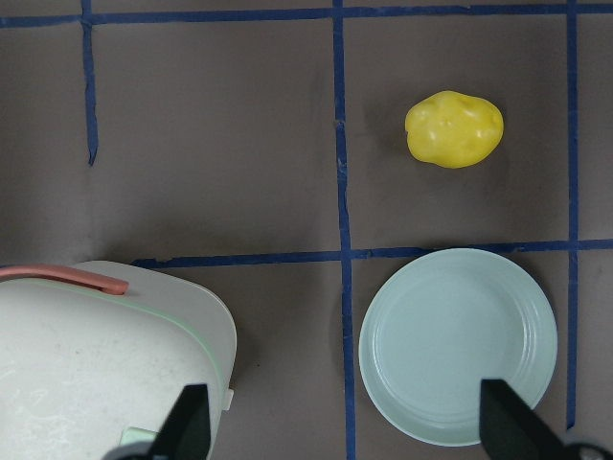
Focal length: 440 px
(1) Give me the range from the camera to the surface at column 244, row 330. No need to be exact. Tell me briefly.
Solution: About 45 centimetres.
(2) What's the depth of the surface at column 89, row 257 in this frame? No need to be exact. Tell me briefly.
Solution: Close to 44 centimetres.
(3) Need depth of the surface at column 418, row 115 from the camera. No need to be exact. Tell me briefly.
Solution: Somewhere near 41 centimetres.
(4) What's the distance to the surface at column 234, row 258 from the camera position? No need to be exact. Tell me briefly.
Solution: 45 centimetres or so.
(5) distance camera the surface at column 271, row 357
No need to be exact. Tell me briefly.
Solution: Around 45 centimetres.
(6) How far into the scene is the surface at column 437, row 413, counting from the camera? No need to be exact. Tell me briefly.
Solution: About 45 centimetres from the camera.
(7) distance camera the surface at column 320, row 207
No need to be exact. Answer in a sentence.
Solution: That's 45 centimetres.
